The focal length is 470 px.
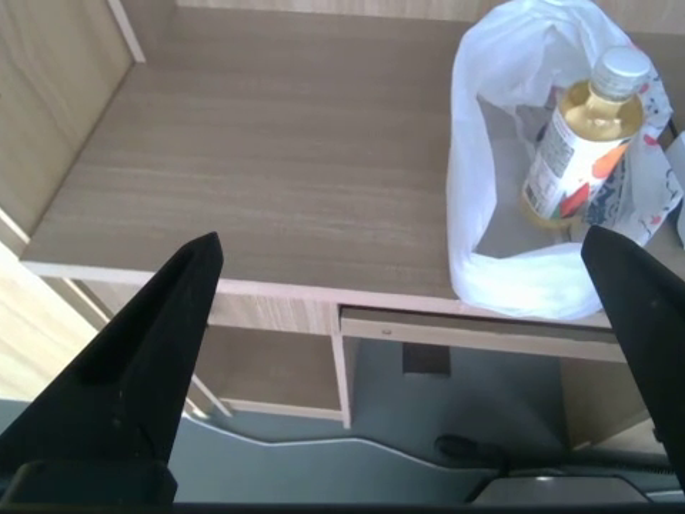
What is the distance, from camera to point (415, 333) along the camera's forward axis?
0.540 m

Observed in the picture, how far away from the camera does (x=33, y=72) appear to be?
0.471 metres

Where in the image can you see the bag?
(493,157)

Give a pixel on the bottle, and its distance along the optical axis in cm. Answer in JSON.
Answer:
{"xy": [578, 136], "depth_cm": 38.1}

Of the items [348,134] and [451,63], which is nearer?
[348,134]

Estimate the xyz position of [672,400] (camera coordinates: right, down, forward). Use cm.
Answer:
(6.5, 2.8, 9.0)

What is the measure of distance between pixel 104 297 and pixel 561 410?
3.138ft

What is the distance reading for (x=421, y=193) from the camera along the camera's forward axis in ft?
1.639

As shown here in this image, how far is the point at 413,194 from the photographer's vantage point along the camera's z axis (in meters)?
0.498

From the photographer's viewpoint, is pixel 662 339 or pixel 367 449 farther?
pixel 367 449

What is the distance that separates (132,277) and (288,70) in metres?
0.334

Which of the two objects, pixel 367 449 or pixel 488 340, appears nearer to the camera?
pixel 488 340

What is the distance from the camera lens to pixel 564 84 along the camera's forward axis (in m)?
0.533

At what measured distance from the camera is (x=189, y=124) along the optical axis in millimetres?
562

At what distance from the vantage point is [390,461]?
3.246 feet

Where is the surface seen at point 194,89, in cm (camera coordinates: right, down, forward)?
(-18.5, -21.0, 59.8)

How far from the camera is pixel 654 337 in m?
0.095

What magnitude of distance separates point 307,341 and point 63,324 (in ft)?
1.656

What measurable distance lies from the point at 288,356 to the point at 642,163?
0.753 metres
